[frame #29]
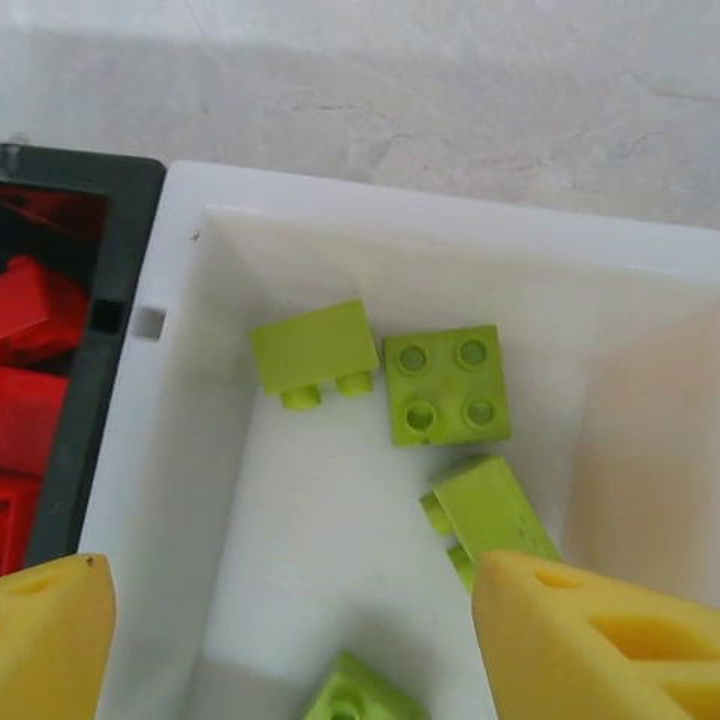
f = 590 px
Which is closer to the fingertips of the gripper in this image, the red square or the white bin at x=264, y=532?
white bin
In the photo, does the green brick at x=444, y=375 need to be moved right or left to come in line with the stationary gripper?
left
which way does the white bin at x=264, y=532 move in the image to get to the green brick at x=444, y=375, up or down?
up
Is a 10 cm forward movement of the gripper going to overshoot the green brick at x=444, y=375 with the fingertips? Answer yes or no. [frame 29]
Yes.
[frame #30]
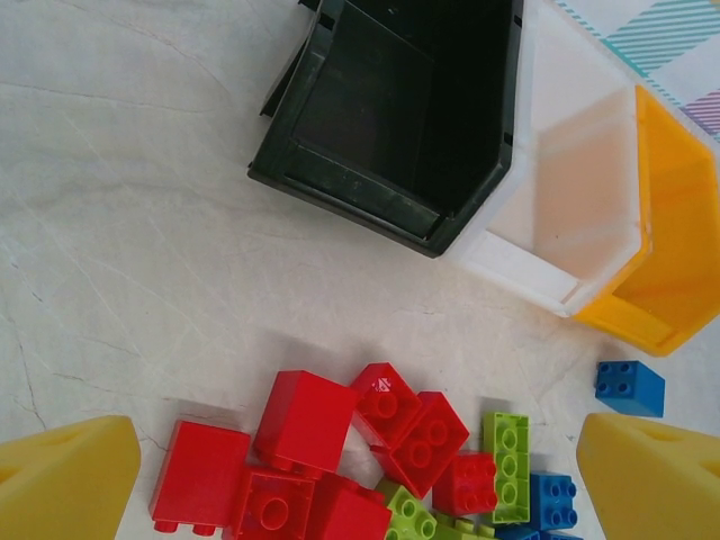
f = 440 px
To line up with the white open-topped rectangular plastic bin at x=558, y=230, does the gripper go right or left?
right
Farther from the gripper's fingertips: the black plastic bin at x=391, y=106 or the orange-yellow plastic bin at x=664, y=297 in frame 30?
orange-yellow plastic bin
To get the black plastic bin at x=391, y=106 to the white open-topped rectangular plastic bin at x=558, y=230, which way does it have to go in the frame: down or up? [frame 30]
down
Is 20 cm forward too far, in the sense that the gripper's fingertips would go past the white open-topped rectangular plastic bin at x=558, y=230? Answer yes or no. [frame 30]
No.
